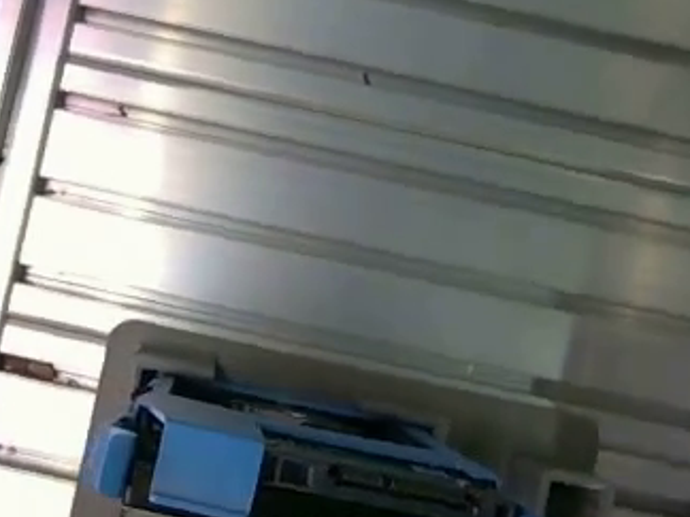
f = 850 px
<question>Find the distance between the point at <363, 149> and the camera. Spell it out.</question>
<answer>Thirty-eight centimetres</answer>
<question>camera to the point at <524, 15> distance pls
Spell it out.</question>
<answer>Forty centimetres</answer>
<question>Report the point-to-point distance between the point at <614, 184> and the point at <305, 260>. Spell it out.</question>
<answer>Fourteen centimetres</answer>
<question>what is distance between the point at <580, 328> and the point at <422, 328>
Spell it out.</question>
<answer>Seven centimetres</answer>
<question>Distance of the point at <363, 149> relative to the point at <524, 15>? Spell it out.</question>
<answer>Ten centimetres</answer>
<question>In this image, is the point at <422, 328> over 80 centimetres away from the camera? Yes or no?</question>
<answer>No</answer>
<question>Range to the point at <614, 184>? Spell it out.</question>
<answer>Forty centimetres</answer>
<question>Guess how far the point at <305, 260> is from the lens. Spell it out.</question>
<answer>Thirty-eight centimetres</answer>
